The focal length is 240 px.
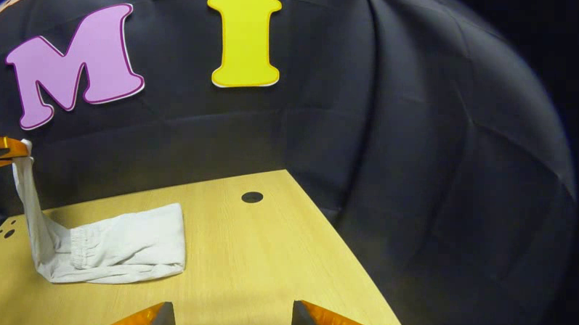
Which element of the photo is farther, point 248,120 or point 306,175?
point 306,175

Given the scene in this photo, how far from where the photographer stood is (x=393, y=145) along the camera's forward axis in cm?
64.7

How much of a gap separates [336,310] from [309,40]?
66.6 centimetres

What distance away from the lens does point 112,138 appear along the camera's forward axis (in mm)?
462

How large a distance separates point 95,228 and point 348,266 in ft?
1.721

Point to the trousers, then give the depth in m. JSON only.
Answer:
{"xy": [112, 249], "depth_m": 0.320}

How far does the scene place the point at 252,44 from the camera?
1.610ft

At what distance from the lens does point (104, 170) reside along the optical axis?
19.25 inches

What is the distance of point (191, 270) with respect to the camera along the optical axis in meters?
0.340

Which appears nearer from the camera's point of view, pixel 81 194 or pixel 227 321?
pixel 227 321

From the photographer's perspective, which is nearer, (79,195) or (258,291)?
(258,291)

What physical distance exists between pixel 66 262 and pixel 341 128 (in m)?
0.837

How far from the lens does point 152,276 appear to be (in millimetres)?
302

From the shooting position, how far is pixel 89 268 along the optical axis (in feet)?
0.915

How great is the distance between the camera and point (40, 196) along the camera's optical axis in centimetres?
40.0

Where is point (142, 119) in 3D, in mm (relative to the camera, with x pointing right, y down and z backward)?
(-344, -138, -478)

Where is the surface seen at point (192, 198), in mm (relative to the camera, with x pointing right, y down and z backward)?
(-254, 104, -569)

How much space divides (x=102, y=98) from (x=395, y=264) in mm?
997
